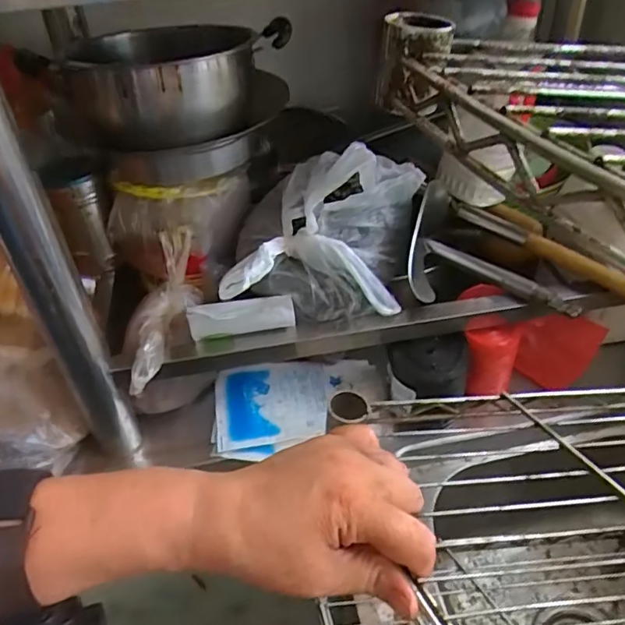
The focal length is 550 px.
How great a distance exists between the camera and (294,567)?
26.8 centimetres

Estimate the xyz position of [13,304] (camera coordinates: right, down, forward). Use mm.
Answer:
(-357, -10, 662)

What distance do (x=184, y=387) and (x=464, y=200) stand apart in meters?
0.41

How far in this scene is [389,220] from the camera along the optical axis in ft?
1.98

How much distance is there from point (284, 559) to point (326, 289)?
0.35 metres

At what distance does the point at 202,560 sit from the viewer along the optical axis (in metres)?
0.27

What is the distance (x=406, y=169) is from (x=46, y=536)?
0.48m

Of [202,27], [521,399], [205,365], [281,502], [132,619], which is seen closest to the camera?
[281,502]

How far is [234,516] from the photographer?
275 millimetres

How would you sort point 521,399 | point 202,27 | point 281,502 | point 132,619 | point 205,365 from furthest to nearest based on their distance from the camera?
point 132,619
point 202,27
point 205,365
point 521,399
point 281,502

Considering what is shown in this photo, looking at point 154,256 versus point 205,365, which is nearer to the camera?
point 205,365

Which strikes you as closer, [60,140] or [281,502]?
[281,502]

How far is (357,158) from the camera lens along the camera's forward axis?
53.4 centimetres

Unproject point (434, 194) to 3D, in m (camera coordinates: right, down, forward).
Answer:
(0.147, -0.142, 0.668)

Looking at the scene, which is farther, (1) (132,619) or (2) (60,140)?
(1) (132,619)

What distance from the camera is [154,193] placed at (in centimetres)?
61.4

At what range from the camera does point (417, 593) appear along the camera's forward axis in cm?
27.7

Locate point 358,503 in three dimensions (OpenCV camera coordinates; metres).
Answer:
(0.023, 0.096, 0.279)

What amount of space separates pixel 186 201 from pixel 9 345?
0.25 meters

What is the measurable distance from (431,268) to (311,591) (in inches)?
18.30

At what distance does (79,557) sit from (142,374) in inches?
11.75

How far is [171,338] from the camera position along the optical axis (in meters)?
0.61

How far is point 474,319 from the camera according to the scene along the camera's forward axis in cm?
61.2
